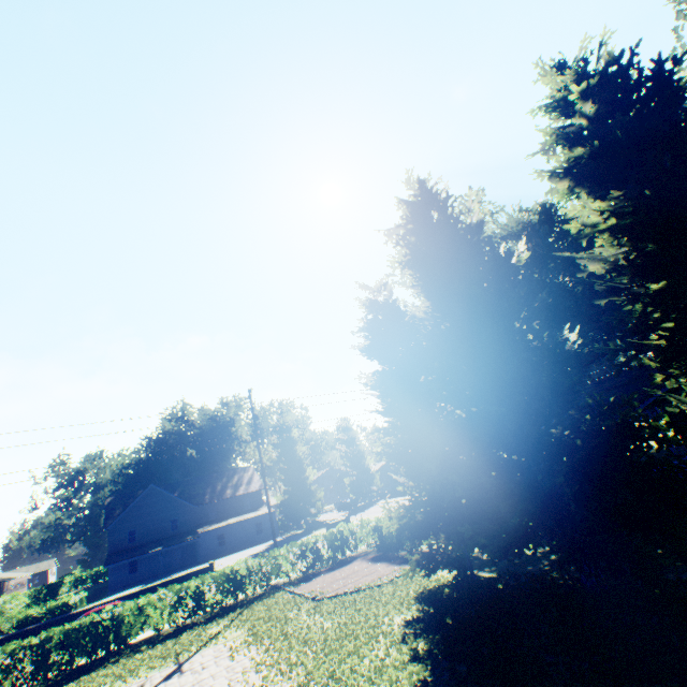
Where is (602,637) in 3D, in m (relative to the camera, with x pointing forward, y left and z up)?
(6.85, -5.17, -5.86)

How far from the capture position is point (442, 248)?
11.4 m

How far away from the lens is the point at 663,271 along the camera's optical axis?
678 centimetres

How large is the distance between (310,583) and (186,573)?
1894cm

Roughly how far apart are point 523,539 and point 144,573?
173 feet

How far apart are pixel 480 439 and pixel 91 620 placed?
18.4m

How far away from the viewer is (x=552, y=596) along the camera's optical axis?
9.19 meters

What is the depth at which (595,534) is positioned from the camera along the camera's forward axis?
28.2 ft

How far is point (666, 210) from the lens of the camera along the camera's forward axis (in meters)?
6.73

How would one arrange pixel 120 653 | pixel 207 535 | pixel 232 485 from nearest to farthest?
1. pixel 120 653
2. pixel 207 535
3. pixel 232 485

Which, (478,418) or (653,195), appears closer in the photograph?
(653,195)

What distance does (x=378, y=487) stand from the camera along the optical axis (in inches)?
2478

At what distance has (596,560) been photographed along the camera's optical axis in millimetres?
7582

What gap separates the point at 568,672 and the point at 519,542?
87.8 inches

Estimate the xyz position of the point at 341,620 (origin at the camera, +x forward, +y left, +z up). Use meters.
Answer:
(11.45, 0.05, -9.25)

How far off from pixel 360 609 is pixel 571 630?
719cm

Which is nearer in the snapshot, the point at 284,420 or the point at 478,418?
the point at 478,418

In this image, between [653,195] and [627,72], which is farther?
[627,72]

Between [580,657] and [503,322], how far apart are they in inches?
291

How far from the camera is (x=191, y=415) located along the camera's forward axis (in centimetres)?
7081

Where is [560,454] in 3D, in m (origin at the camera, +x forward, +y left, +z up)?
(9.88, -6.25, -3.20)

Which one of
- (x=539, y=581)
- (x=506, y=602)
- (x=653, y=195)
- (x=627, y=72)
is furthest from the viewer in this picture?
(x=539, y=581)

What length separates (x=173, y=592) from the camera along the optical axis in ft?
55.0
